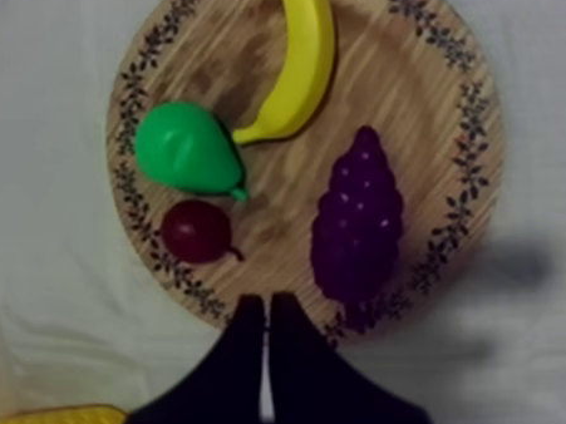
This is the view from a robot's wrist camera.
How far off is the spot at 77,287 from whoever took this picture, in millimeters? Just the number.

464

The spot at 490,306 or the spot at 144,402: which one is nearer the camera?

spot at 490,306

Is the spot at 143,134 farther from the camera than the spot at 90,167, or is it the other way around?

spot at 90,167

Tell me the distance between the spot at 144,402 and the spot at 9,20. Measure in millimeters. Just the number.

448

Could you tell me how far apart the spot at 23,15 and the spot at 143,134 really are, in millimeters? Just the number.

263

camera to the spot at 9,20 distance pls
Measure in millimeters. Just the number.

455

